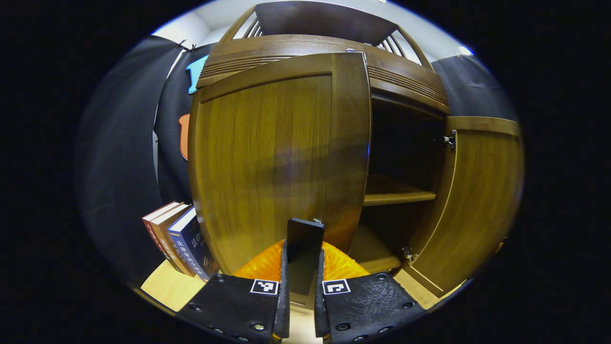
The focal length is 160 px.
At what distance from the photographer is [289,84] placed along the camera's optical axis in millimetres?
128

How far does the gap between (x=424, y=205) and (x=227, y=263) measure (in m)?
0.509

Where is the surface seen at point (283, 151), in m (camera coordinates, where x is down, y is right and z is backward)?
(-0.025, -0.021, -0.147)

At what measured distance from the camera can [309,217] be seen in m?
0.152

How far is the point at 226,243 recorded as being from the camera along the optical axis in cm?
21.5

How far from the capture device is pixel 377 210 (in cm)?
57.2

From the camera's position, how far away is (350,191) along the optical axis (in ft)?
0.440

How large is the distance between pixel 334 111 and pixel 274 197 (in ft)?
0.381

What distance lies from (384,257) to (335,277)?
45.2cm

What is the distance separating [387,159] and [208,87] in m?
0.542

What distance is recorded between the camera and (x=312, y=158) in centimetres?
14.0

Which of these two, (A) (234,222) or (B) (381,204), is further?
(B) (381,204)

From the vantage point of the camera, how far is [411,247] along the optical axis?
324mm

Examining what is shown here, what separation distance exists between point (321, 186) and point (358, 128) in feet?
0.225

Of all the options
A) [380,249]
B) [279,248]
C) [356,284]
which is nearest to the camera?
[356,284]

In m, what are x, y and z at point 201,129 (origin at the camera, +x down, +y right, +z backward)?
(-0.074, -0.150, -0.176)

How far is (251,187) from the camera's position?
0.168 metres

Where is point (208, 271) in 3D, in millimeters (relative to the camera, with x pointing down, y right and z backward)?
(332, -287, -297)

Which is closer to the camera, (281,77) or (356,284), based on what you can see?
(356,284)

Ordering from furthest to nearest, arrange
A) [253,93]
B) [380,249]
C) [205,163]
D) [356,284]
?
[380,249] → [205,163] → [253,93] → [356,284]

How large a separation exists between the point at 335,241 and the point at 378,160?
43.0 cm

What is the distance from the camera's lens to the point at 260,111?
0.474 feet

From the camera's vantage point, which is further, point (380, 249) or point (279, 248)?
point (380, 249)
